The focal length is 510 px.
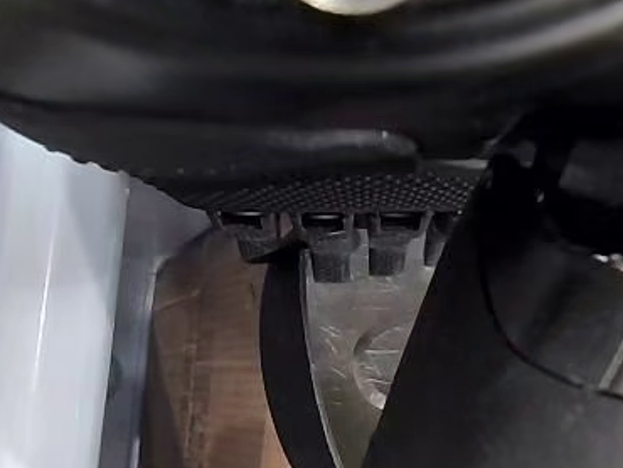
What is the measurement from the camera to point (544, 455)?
0.058 metres

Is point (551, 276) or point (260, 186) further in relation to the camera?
point (260, 186)

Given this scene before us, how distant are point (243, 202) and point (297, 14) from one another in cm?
4.9

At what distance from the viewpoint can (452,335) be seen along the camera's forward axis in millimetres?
64

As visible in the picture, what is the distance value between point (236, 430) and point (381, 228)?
0.159 metres

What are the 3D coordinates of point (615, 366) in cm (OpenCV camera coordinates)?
(3.4, 1.4, 5.2)

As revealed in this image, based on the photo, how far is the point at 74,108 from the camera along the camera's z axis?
6.2 centimetres

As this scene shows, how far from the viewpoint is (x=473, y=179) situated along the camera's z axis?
0.076 m

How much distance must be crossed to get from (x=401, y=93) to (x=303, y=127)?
13mm

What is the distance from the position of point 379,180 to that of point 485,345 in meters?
0.032

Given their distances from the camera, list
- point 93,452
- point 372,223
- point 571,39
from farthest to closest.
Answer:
point 93,452 > point 372,223 > point 571,39

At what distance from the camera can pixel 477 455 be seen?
0.062 m

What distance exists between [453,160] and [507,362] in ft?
0.091

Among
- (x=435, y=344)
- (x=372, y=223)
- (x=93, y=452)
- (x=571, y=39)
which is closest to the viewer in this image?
(x=571, y=39)

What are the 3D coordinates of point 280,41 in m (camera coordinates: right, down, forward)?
(-0.003, -0.017, 0.050)

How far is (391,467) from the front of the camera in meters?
0.072

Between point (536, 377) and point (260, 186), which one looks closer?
point (536, 377)

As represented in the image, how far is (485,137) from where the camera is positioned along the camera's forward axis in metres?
0.061

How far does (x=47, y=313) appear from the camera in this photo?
148 millimetres

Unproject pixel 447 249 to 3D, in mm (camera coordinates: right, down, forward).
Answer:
(18, 2, 68)

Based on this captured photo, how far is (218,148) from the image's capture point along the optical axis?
68 millimetres

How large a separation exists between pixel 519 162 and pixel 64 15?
0.049 metres

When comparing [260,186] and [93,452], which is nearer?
[260,186]
